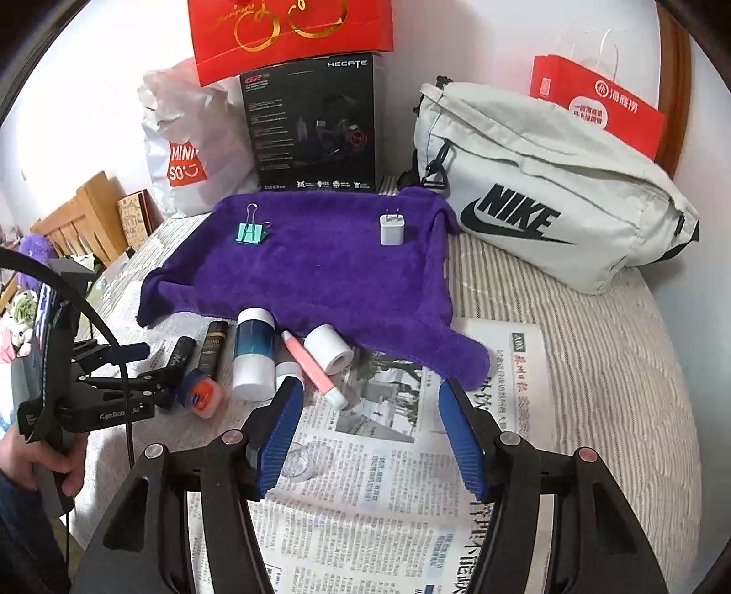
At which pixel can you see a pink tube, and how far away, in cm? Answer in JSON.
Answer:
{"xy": [310, 368], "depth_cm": 21.6}

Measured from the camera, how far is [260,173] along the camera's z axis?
1.386ft

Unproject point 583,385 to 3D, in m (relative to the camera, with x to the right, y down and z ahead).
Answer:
(0.201, 0.071, 0.204)

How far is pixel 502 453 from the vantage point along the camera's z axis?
0.225ft

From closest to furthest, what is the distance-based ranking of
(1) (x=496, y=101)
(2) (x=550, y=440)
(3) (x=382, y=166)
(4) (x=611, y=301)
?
(2) (x=550, y=440)
(1) (x=496, y=101)
(4) (x=611, y=301)
(3) (x=382, y=166)

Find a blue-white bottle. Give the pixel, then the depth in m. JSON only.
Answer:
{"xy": [254, 354], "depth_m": 0.204}

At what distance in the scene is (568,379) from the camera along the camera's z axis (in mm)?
210

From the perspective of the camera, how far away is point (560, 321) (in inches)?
10.00

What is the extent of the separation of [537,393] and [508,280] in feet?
0.468

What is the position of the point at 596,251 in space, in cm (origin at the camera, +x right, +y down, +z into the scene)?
(24.6, -6.5, 22.9)

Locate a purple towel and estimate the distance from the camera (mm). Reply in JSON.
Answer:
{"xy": [319, 278], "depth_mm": 299}

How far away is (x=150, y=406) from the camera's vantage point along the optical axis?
0.149m

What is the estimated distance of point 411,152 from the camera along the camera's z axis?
0.445 metres

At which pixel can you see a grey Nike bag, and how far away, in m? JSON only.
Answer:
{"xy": [539, 196], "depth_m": 0.243}

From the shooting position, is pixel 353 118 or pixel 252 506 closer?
pixel 252 506

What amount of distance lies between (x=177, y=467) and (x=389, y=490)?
0.481ft

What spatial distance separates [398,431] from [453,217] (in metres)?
0.261

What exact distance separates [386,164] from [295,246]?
26.2 cm

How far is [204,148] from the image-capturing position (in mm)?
319

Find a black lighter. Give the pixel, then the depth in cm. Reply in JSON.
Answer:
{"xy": [179, 353], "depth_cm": 23.1}

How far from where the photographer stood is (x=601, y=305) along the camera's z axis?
0.267 metres

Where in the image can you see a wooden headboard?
(87, 214)

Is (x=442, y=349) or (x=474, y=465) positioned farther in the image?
(x=442, y=349)
